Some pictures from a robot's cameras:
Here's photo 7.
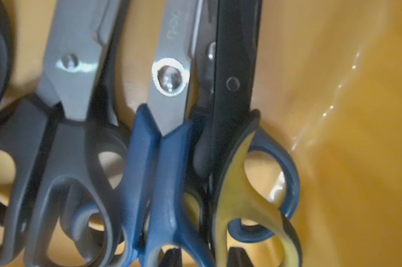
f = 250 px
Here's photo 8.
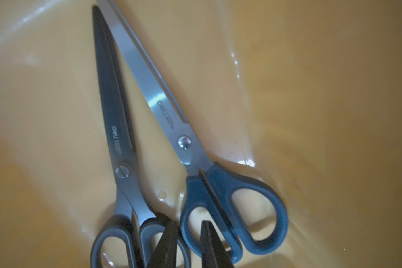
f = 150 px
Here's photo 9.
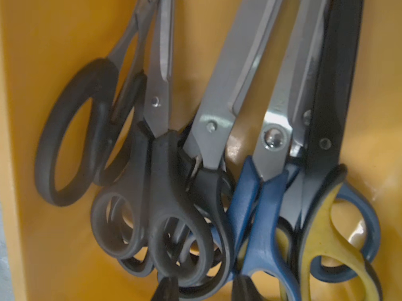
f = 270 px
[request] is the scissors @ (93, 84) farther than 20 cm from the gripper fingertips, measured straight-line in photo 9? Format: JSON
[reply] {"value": false}
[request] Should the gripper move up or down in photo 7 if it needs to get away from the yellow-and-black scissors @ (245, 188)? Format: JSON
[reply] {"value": "down"}
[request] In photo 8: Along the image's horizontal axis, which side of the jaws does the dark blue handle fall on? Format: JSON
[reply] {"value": "right"}
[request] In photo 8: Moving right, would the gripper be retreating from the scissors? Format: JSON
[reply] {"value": false}
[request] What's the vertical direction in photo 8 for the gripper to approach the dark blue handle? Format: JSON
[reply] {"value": "up"}
